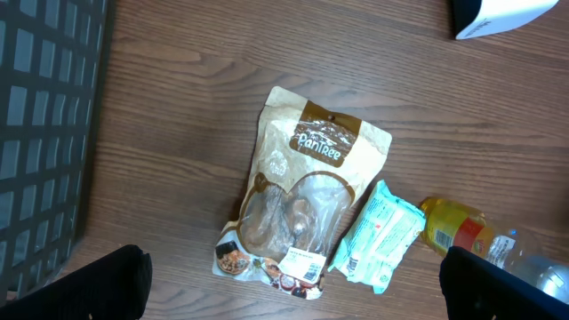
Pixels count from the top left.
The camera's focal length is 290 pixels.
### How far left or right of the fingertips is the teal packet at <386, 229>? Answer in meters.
0.118 meters right

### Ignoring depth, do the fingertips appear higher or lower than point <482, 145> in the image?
lower

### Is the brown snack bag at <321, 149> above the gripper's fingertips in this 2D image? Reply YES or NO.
YES

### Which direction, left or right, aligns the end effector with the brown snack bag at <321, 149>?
right

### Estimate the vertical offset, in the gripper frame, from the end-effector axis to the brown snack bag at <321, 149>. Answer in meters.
0.064 meters down

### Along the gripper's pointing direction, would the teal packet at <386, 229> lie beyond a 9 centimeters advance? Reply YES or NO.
YES

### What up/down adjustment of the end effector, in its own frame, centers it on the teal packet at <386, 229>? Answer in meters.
0.149 meters down

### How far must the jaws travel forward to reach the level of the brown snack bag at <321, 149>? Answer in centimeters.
23.8 centimeters

